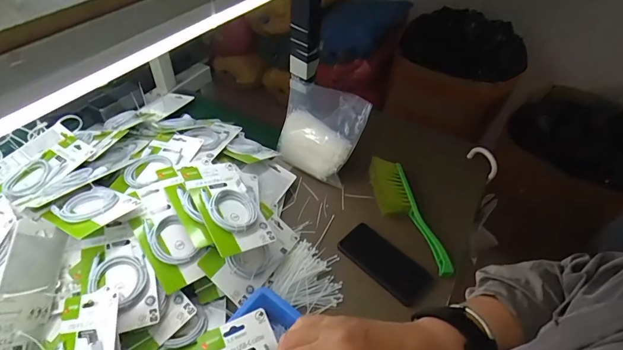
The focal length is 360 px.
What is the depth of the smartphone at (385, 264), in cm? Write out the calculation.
Edges: (348, 232), (424, 295)
Real size across the line of sight ≈ 18.3 cm
Size in pixels = sqrt((424 - 348)^2 + (295 - 232)^2) = 99 px
Depth = focal length * real size / size in pixels = 360 * 18.3 / 99 = 66.5 cm
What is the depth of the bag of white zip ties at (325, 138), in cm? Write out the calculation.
Edges: (337, 90), (305, 173)
Real size across the line of sight ≈ 19.1 cm
Size in pixels = sqrt((337 - 305)^2 + (173 - 90)^2) = 89 px
Depth = focal length * real size / size in pixels = 360 * 19.1 / 89 = 77.3 cm
